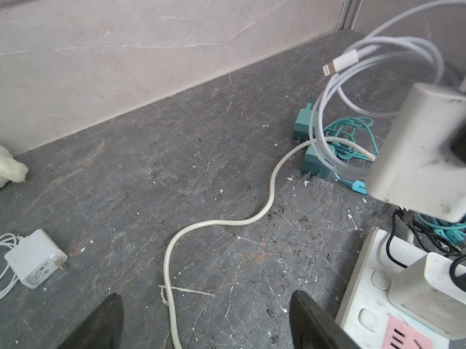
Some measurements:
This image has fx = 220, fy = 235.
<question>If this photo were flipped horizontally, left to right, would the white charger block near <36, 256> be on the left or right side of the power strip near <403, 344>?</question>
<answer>Right.</answer>
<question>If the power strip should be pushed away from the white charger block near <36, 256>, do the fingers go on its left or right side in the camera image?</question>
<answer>Left.</answer>
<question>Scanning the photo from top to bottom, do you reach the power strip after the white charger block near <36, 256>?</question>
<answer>Yes.</answer>
